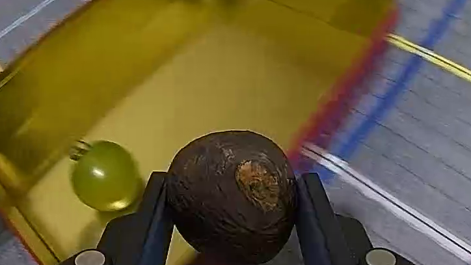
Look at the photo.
- Is the dark brown wrinkled fruit at [230, 183]'s width bigger than 70mm?
- Nope.
- How far apart, point to point, are the green tomato at [104, 174] and the dark brown wrinkled fruit at [230, 183]?
- 108mm.
- Now determine: the green tomato at [104, 174] or the dark brown wrinkled fruit at [230, 183], which is farther from the camera?
- The green tomato.
